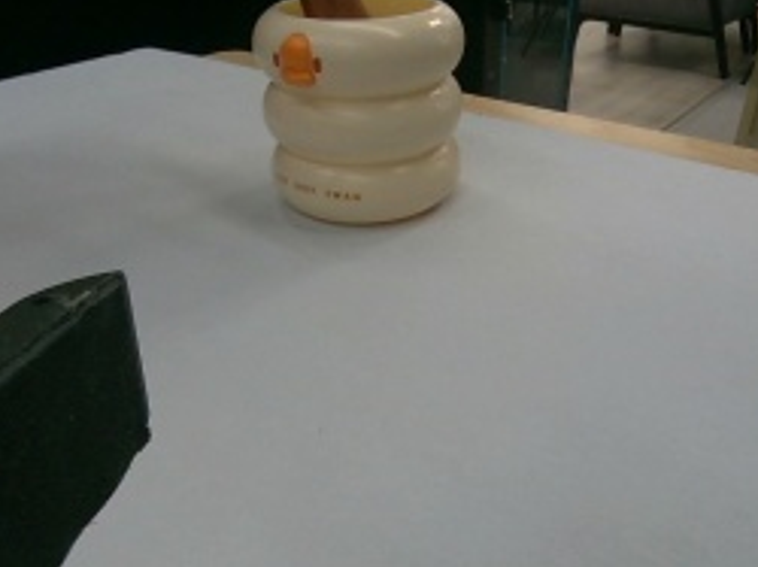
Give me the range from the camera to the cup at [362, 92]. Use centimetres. 30.1 cm
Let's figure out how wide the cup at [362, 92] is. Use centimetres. 9.6 cm
